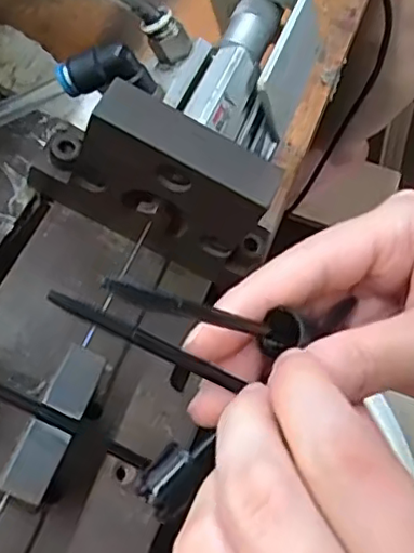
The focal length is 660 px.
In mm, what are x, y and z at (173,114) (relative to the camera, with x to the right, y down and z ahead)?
(-12, -59, 235)

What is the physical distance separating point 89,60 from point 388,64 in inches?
20.84

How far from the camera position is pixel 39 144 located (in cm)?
29.2

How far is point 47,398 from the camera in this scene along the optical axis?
0.837ft

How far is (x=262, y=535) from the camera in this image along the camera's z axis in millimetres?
132

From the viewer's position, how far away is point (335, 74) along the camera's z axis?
39.3 centimetres

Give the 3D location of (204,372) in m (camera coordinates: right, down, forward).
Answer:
(0.000, 0.026, 0.188)

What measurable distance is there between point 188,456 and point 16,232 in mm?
132

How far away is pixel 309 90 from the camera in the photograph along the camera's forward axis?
38.6cm

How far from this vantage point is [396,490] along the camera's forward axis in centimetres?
13.2

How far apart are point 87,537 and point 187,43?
0.617ft

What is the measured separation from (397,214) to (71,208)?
143 mm

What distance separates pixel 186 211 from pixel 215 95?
4.7cm

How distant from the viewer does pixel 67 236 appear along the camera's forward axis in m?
0.281

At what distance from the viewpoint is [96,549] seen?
0.245 meters

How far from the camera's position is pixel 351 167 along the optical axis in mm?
1017

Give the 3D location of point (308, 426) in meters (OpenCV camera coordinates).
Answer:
(0.022, 0.031, 0.142)
